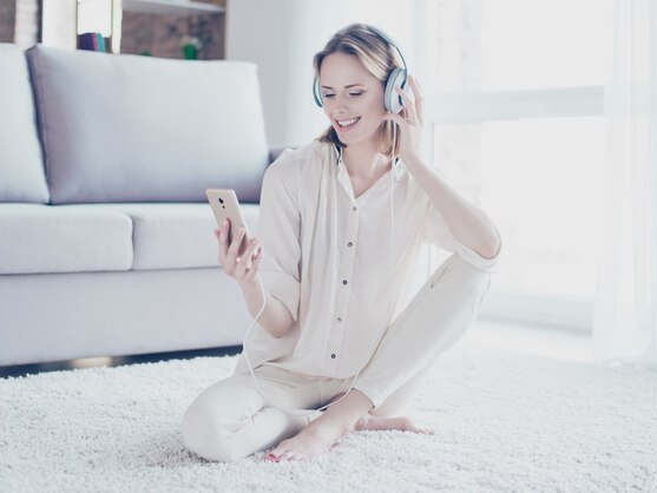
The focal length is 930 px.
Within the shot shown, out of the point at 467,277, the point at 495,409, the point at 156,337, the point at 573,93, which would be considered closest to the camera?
the point at 467,277

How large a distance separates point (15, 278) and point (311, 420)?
1.05m

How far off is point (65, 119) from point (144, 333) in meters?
0.87

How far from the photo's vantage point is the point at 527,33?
3955 millimetres

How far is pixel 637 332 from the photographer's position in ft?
9.87

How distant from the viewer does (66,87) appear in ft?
10.4

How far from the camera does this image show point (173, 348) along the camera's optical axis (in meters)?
2.76

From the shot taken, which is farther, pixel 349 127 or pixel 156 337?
pixel 156 337

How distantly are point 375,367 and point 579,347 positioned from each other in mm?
1681

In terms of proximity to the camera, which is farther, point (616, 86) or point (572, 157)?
point (572, 157)

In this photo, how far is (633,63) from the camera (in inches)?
119

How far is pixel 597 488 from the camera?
1.58 m

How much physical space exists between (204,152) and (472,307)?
1.70 m

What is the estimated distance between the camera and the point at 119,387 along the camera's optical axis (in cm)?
230

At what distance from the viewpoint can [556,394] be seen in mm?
2408

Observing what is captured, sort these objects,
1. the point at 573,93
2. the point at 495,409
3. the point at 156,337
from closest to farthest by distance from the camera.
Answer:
the point at 495,409 < the point at 156,337 < the point at 573,93

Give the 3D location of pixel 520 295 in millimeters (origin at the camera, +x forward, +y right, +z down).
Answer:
(3990, 825, 210)

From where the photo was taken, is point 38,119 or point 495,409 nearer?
point 495,409

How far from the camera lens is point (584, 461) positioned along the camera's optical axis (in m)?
1.75

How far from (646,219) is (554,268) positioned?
1059mm

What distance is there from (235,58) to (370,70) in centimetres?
302

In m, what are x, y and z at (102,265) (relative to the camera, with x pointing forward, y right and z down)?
(2.58, -0.63, 0.05)

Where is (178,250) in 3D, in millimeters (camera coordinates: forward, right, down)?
(2729, -441, 12)
